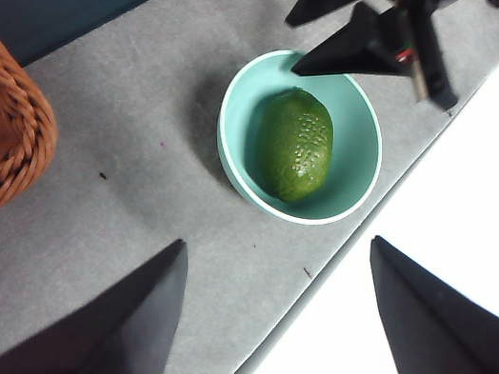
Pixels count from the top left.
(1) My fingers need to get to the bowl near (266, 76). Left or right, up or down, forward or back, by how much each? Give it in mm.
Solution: left 11, up 8, forward 209
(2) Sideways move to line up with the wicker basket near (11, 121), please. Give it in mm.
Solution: left 134
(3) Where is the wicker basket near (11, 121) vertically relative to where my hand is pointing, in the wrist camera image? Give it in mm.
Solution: up 7
